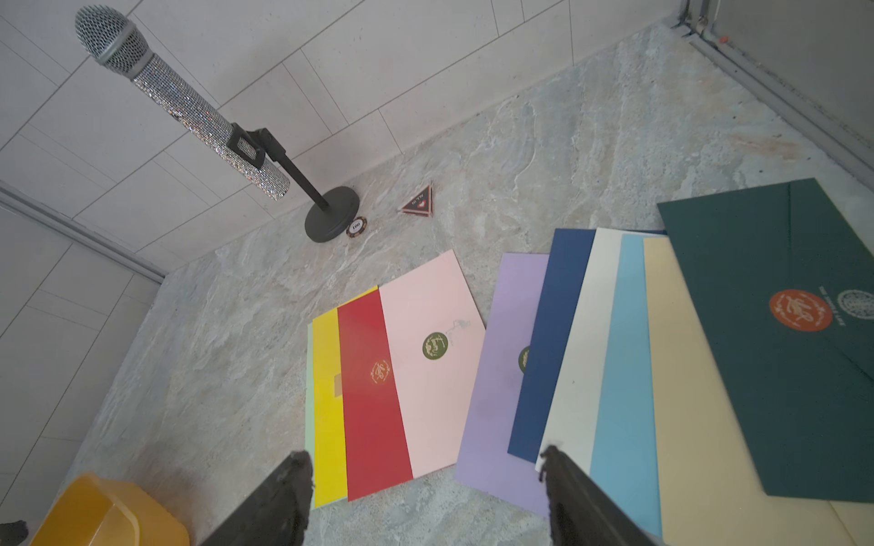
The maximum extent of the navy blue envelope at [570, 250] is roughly 22 cm.
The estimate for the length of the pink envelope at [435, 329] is 21 cm.
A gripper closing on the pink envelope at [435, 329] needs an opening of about 10 cm.
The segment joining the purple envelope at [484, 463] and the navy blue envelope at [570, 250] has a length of 21 cm.
